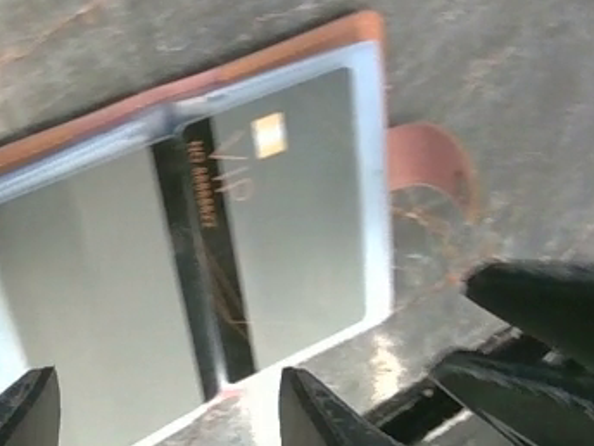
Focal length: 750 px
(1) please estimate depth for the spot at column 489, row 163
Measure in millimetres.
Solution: The estimated depth of the spot at column 489, row 163 from the camera is 294 millimetres.
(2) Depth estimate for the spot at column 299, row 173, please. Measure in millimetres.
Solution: From where the picture was taken, the spot at column 299, row 173 is about 218 millimetres away.
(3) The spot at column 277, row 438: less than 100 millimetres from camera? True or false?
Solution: false
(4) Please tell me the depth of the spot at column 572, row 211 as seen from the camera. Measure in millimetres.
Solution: Looking through the camera, the spot at column 572, row 211 is about 345 millimetres away.
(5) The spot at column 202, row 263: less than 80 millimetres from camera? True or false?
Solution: false
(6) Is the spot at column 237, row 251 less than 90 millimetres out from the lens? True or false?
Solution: false
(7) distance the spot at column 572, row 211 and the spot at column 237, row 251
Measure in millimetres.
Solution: As the crow flies, the spot at column 572, row 211 to the spot at column 237, row 251 is 189 millimetres.
